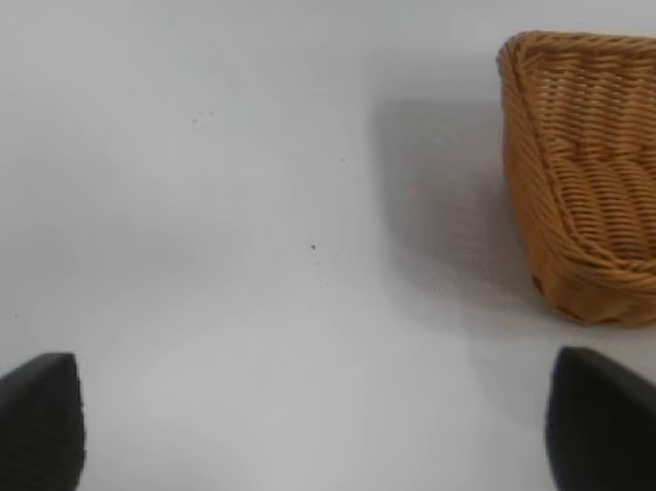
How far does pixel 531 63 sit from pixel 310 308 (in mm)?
221

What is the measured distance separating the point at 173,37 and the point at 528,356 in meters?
0.362

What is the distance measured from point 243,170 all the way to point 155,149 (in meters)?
0.061

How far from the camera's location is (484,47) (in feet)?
1.977

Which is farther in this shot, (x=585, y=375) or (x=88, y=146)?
(x=88, y=146)

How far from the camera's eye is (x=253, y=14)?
604mm

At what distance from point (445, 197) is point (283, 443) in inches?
8.05

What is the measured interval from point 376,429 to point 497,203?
188 mm

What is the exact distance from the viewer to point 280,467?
355mm

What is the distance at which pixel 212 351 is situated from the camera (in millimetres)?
393

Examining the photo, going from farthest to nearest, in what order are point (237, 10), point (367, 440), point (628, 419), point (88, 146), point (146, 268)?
point (237, 10) → point (88, 146) → point (146, 268) → point (367, 440) → point (628, 419)

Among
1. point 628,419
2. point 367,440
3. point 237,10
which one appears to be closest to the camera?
point 628,419

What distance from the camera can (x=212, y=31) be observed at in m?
0.584

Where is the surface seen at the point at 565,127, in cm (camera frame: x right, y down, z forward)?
(16.6, -8.3, 51.6)

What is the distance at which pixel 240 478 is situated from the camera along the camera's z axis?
1.145 feet

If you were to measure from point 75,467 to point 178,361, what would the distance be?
27.1 centimetres

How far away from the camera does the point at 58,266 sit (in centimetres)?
42.0

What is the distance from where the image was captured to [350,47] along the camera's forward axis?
587 millimetres

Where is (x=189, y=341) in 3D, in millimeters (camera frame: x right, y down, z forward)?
(-75, 52, 395)

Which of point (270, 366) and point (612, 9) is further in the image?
point (612, 9)

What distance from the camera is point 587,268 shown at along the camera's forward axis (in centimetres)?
35.8

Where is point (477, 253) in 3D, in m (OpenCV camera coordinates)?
(0.093, 0.005, 0.456)
